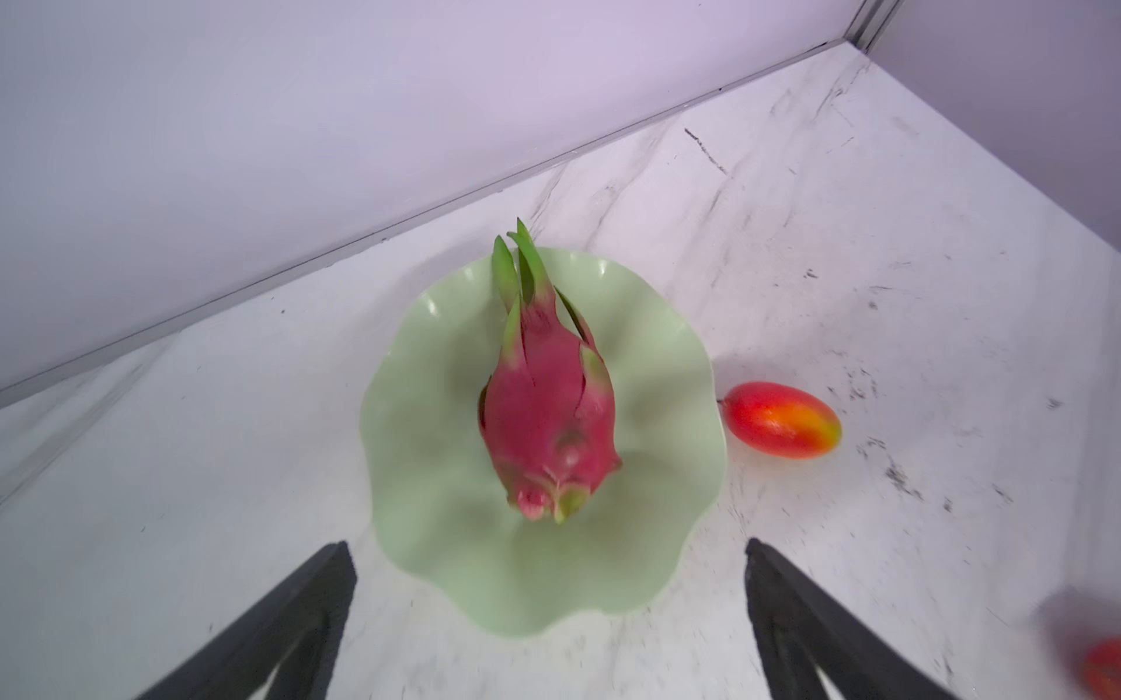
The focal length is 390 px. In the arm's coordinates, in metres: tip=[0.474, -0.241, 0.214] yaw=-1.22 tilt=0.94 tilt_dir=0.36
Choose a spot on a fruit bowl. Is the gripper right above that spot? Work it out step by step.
Fruit bowl: at (519, 572)
Where the gripper would land: (552, 565)
Error right in the picture ~ -0.019 m
Error up in the picture ~ -0.004 m
Picture right, in the arm's axes = (cos(yaw), sin(yaw)) = (cos(-1.22), sin(-1.22)) = (0.344, -0.939)
Picture up, in the arm's axes = (-sin(yaw), cos(yaw)) = (0.939, 0.344)
Move = error right * picture right + error up * picture up = -0.019 * (0.344, -0.939) + (-0.004) * (0.939, 0.344) = (-0.010, 0.016) m
New position = tip + move = (0.474, -0.241) + (-0.010, 0.016) = (0.464, -0.225) m
Distance to move = sqrt((-0.010)**2 + 0.016**2) = 0.019 m
Lined up (within 0.02 m)? 0.019 < 0.02, so yes
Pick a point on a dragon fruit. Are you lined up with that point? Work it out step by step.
Dragon fruit: at (546, 399)
Where the gripper would land: (552, 565)
Error right in the picture ~ -0.002 m
Error up in the picture ~ 0.078 m
Picture right, in the arm's axes = (cos(yaw), sin(yaw)) = (cos(-1.22), sin(-1.22)) = (0.344, -0.939)
Picture up, in the arm's axes = (-sin(yaw), cos(yaw)) = (0.939, 0.344)
Move = error right * picture right + error up * picture up = -0.002 * (0.344, -0.939) + 0.078 * (0.939, 0.344) = (0.073, 0.029) m
New position = tip + move = (0.474, -0.241) + (0.073, 0.029) = (0.547, -0.212) m
Distance to move = sqrt(0.073**2 + 0.029**2) = 0.079 m
Lined up (within 0.02 m)? 0.079 >= 0.02, so no
